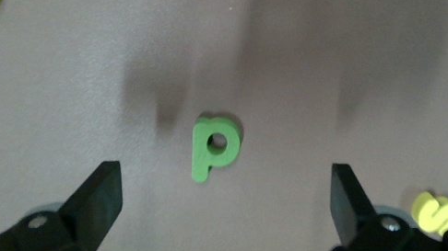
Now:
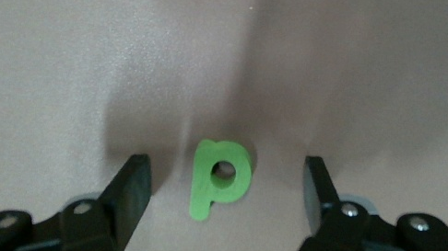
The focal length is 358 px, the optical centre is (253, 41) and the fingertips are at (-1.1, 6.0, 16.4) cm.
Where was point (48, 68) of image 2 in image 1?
[67, 68]
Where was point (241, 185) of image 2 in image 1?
[232, 151]
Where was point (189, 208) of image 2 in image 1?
[191, 172]
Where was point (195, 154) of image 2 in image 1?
[194, 128]
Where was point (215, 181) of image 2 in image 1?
[211, 150]
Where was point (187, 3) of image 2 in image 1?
[179, 7]
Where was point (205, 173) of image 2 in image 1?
[202, 144]
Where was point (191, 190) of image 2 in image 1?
[192, 159]
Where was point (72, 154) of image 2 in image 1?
[92, 137]
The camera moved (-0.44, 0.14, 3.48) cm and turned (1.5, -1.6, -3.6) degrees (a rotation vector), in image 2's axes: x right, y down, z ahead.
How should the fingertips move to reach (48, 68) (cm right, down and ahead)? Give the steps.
Match in image 1: (67, 68)
Lens distortion: small
Without the rotation = (67, 68) rotated by (-1.5, 1.6, 3.6) degrees = (78, 66)
Shift in x = 78 - 48 = 30 px
Pixels from centre = 78 - 253 = -175 px
Depth = (focal length × move right - pixels from centre × move ahead) / shift = (358 × (-0.44) - (-175) × 3.48) / 30 = (-157.52 - (-609)) / 30 = 451.48 / 30 = 15.0 cm
Right of the camera = (x - centre x) × depth / focal length = (48 - 253) × 15.0 / 358 = -8.6 cm
Down from the camera = (y - centre y) × depth / focal length = (68 - 41) × 15.0 / 358 = 1.1 cm
Offset = (right, down, depth) - fingertips = (-8.6, 1.1, 15.0) - (-1.1, 6.0, 16.4) = (-7.5, -4.9, -1.4) cm
If I closed now, would that point be between the fingertips? no
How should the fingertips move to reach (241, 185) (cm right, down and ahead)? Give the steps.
Match in image 1: (232, 151)
Lens distortion: small
Without the rotation = (232, 151) rotated by (-1.5, 1.6, 3.6) degrees = (235, 160)
Shift in y = 160 - 185 = -25 px
Pixels from centre = 160 - 41 = 119 px
Depth = (focal length × move down - pixels from centre × move ahead) / shift = (358 × 0.14 - 119 × 3.48) / (-25) = (50.12 - 414.12) / (-25) = -364 / (-25) = 14.6 cm
Right of the camera = (x - centre x) × depth / focal length = (241 - 253) × 14.6 / 358 = -0.5 cm
Down from the camera = (y - centre y) × depth / focal length = (185 - 41) × 14.6 / 358 = 5.9 cm
Offset = (right, down, depth) - fingertips = (-0.5, 5.9, 14.6) - (-1.1, 6.0, 16.4) = (0.6, -0.1, -1.8) cm
If I closed now, would that point be between the fingertips? yes
